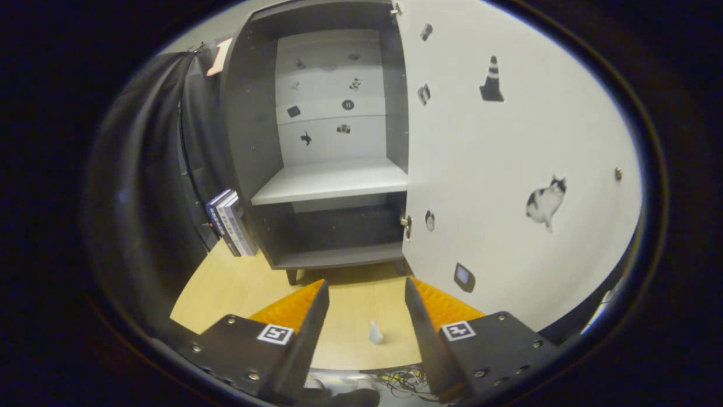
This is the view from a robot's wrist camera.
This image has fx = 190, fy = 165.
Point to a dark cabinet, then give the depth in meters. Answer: (253, 137), 0.370 m
